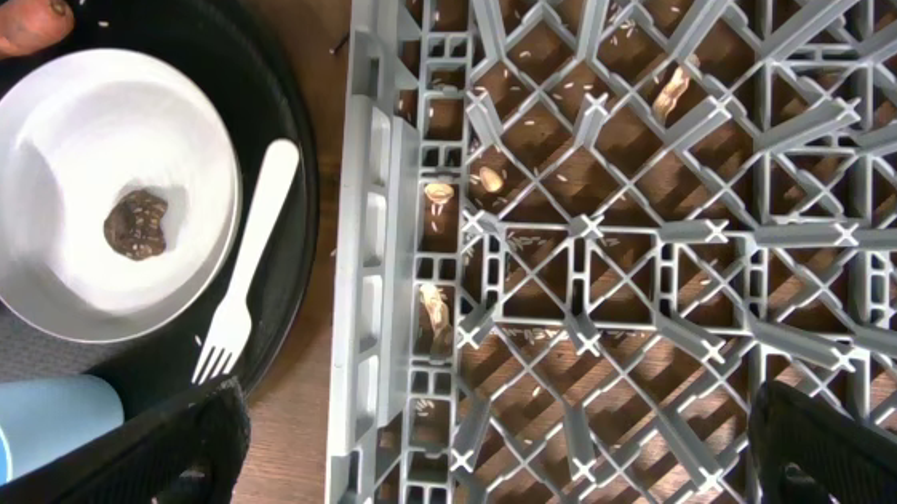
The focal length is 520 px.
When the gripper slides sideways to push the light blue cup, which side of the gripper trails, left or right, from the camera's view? right
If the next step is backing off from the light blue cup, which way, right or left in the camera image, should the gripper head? right
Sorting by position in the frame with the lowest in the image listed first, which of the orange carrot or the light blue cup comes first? the light blue cup
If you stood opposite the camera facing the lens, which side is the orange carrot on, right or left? right
